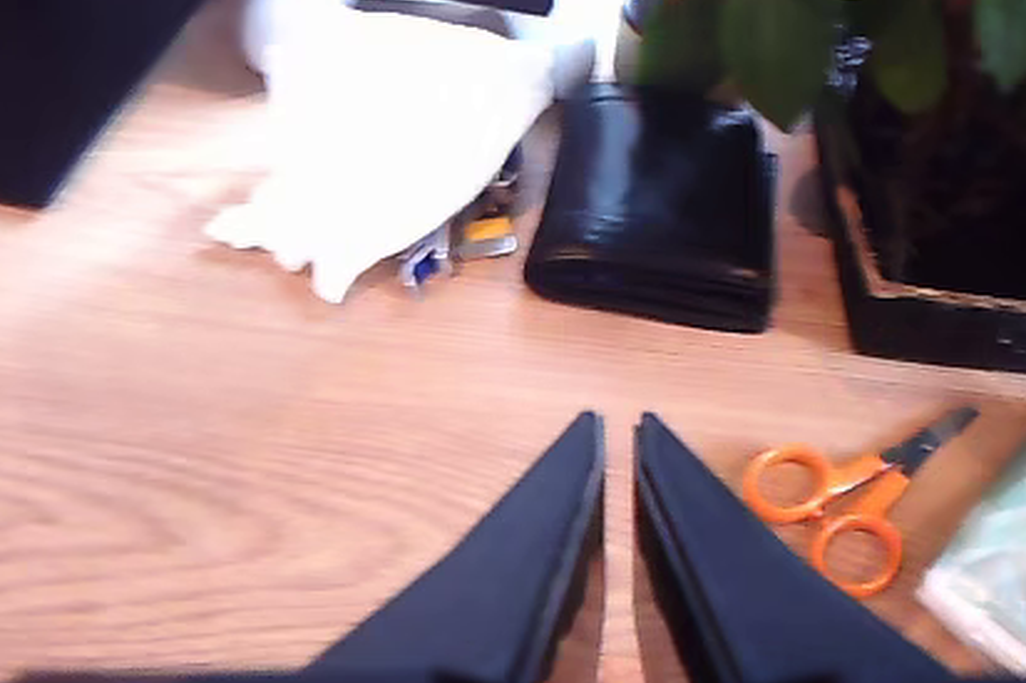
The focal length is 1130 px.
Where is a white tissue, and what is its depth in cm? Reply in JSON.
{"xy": [398, 115], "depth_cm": 43.2}
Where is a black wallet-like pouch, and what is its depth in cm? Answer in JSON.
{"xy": [659, 204], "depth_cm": 44.0}
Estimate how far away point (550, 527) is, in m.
0.100
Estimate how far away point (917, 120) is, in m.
0.439
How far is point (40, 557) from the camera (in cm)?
34.2
